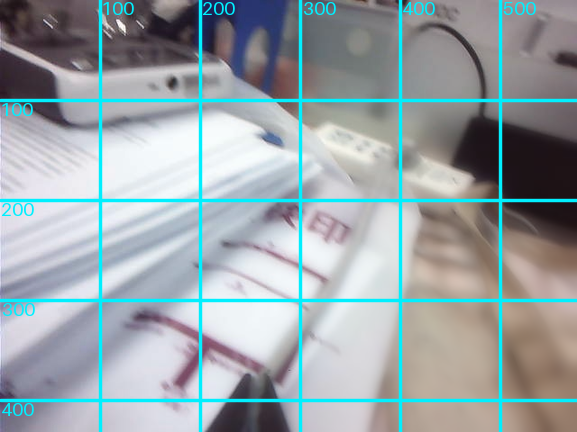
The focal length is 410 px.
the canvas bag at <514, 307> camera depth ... 11.8 in
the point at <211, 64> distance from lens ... 15.1 in
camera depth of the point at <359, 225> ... 13.9 in
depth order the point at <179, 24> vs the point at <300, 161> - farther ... The point at <179, 24>
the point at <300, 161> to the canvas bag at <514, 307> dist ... 7.9 in
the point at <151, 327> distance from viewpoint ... 9.4 in
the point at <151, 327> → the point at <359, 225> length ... 7.4 in
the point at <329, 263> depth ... 12.2 in
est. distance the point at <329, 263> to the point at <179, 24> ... 16.0 in
